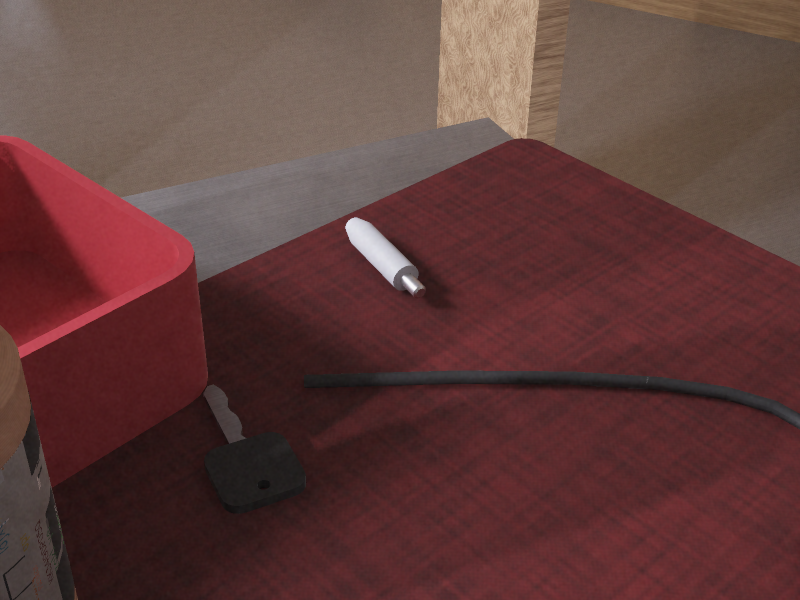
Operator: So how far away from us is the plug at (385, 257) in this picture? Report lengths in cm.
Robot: 42.5cm
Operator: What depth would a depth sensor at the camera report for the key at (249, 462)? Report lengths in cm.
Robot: 34.6cm
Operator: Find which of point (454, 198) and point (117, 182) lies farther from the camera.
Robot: point (117, 182)
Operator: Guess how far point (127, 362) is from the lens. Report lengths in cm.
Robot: 34.2cm
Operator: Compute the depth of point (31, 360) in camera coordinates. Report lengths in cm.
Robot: 31.3cm
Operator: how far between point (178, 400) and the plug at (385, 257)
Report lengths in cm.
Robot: 10.2cm
